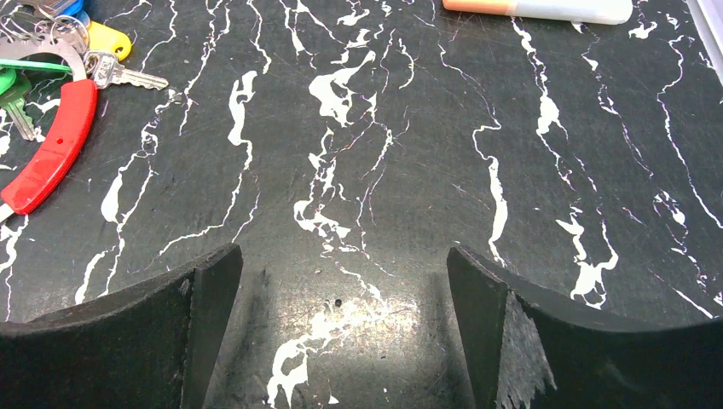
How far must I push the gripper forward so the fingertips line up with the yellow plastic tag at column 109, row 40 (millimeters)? 145 millimeters
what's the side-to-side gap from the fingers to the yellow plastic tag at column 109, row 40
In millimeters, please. 147 millimeters left
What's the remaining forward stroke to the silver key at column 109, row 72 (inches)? 4.8 inches
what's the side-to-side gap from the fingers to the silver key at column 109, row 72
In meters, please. 0.141 meters left
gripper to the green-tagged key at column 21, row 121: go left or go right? left
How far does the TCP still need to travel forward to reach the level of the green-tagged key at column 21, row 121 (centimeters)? 9.0 centimeters
